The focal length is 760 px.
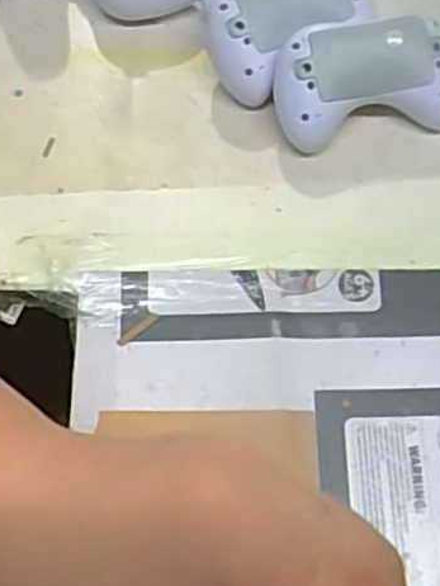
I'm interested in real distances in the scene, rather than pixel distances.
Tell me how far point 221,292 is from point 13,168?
0.497 ft

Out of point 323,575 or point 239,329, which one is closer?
point 323,575

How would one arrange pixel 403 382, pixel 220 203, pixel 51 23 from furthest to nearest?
pixel 51 23 > pixel 220 203 > pixel 403 382

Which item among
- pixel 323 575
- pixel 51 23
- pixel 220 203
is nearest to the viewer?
pixel 323 575

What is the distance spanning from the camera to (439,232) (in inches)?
17.25

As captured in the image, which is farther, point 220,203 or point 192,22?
point 192,22

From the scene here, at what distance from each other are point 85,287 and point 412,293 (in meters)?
0.183

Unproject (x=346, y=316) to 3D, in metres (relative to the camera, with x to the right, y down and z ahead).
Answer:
(0.070, 0.013, 0.419)

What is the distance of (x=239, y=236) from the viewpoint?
0.437m

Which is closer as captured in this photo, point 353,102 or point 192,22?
point 353,102

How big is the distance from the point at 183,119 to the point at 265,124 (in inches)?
2.07

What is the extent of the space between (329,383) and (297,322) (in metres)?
0.037

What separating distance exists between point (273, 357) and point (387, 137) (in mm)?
170

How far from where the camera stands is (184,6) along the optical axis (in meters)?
0.514

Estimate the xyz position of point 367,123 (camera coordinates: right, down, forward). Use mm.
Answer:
(95, -109, 481)

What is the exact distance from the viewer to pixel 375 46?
0.444 m

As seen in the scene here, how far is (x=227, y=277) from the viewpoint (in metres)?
0.425

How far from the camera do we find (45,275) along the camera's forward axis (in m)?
0.425

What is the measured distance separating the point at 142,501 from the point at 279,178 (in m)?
0.317

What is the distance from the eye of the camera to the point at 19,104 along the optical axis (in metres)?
0.483

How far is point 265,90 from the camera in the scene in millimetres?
471

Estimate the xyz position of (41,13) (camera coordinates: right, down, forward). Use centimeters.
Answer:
(-12.5, -19.5, 52.0)

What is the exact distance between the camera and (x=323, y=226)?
17.40 inches
